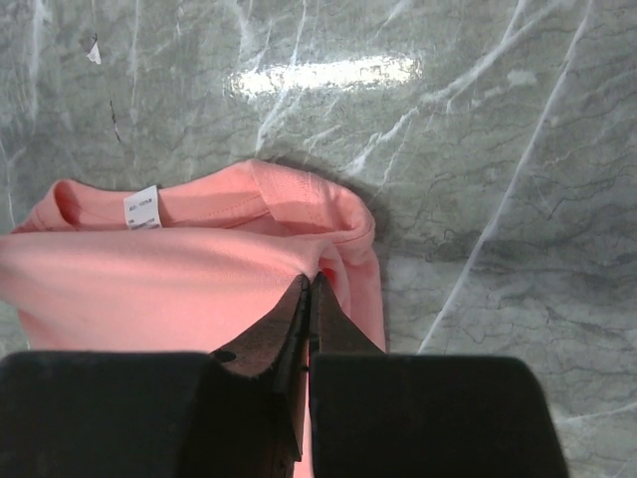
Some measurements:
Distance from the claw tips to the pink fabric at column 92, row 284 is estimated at 12.9 cm.
